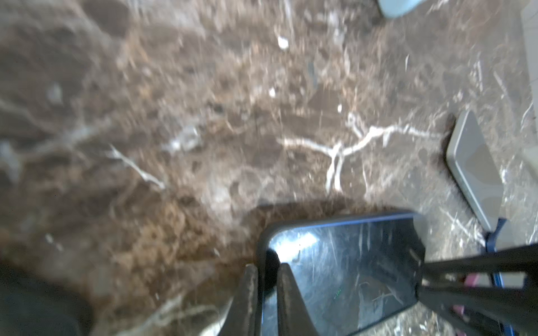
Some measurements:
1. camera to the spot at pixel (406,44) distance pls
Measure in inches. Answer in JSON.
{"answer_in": 6.9}
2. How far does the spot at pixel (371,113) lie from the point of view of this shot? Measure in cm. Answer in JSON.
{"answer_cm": 15.1}
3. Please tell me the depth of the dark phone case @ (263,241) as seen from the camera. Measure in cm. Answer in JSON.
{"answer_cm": 9.4}
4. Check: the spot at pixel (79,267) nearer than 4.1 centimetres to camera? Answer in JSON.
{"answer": false}
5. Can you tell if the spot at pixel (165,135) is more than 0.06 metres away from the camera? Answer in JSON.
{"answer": true}
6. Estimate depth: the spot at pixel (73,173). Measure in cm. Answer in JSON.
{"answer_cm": 7.3}
